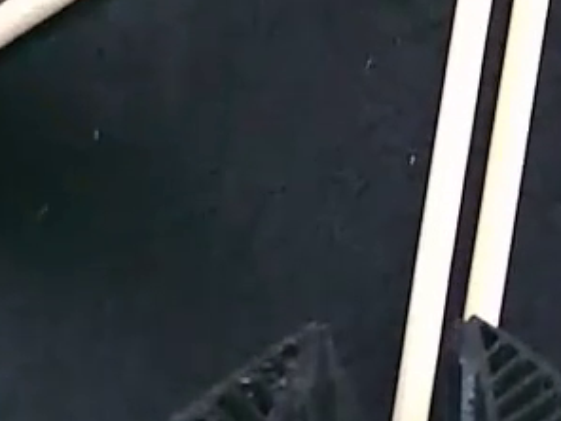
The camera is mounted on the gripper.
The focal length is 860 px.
Input: What is the depth value of the spot at (533, 109) (cm)? Digits only.
Output: 13.9
Input: Depth reading at the spot at (18, 99) (cm)? Digits only.
Output: 14.7
Input: i need the depth for the spot at (101, 99)
(in cm) Digits only.
Output: 14.5
Input: does the spot at (154, 368) sit further than 7.2 cm away from the lens
Answer yes or no.
Output: yes
Input: distance from camera to the spot at (182, 264) (cm)? Digits only.
Output: 14.3
Input: At what distance from the camera does the spot at (86, 120) appear (cm)? Digits only.
Output: 14.5
